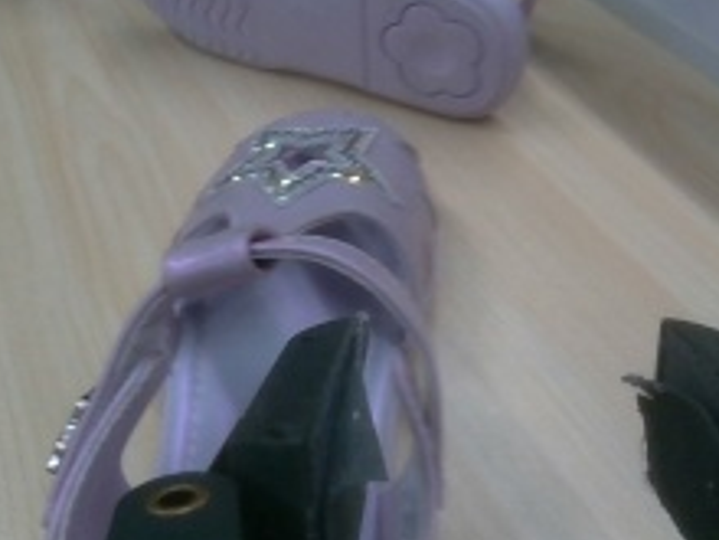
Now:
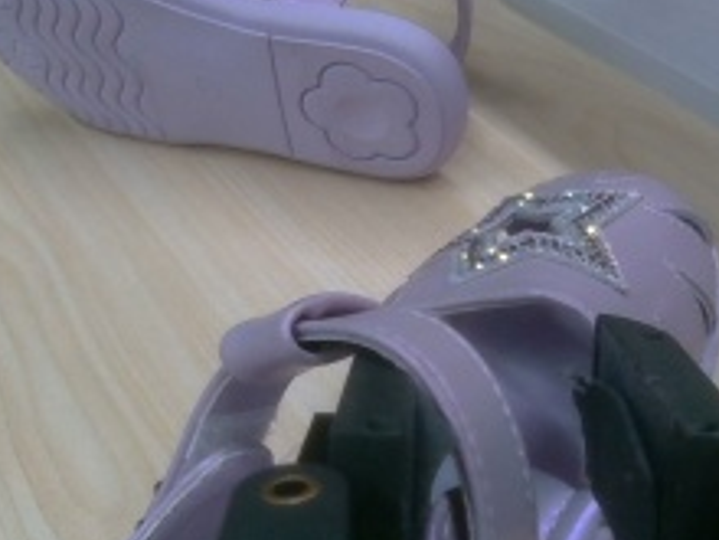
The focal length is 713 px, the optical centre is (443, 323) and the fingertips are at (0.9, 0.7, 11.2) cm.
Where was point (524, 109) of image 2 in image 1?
[576, 73]
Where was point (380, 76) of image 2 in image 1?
[454, 18]
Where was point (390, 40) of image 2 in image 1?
out of view
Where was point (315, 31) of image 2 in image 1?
out of view
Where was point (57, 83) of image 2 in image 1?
[171, 3]
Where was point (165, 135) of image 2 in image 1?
[257, 59]
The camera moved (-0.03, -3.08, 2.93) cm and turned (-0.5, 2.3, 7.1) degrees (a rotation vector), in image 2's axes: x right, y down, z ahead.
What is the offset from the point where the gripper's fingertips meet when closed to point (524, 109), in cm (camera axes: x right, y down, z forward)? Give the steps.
Same point in image 1: (576, 73)
Lens distortion: small
Corrected for the turn = (576, 73) rotated by (0.5, -2.3, -7.1) degrees = (515, 55)
Disparity in y = 55 - 109 = -54 px
Pixels from centre = 55 - 323 = -268 px
Depth = (focal length * move down - pixels from centre * move ahead) / disparity = (713 * (-3.08) - (-268) * 2.93) / (-54) = (-2196.04 - (-785.24)) / (-54) = -1410.8 / (-54) = 26.1 cm
Right of the camera = (x - centre x) * depth / focal length = (524 - 443) * 26.1 / 713 = 3.0 cm
Down from the camera = (y - centre y) * depth / focal length = (109 - 323) * 26.1 / 713 = -7.8 cm
Offset = (right, down, depth) - fingertips = (3.0, -7.8, 26.1) - (0.9, 0.7, 11.2) = (2.1, -8.5, 14.9) cm
Between the fingers? no
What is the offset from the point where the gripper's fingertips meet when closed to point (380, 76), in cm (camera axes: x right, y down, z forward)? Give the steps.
Same point in image 1: (454, 18)
Lens distortion: small
Corrected for the turn = (454, 18) rotated by (0.5, -2.3, -7.1) degrees = (387, 13)
Disparity in y = 13 - 76 = -63 px
Pixels from centre = 13 - 323 = -310 px
Depth = (focal length * move down - pixels from centre * move ahead) / disparity = (713 * (-3.08) - (-310) * 2.93) / (-63) = (-2196.04 - (-908.3)) / (-63) = -1287.74 / (-63) = 20.4 cm
Right of the camera = (x - centre x) * depth / focal length = (380 - 443) * 20.4 / 713 = -1.8 cm
Down from the camera = (y - centre y) * depth / focal length = (76 - 323) * 20.4 / 713 = -7.1 cm
Offset = (right, down, depth) - fingertips = (-1.8, -7.1, 20.4) - (0.9, 0.7, 11.2) = (-2.7, -7.8, 9.2) cm
Between the fingers? no
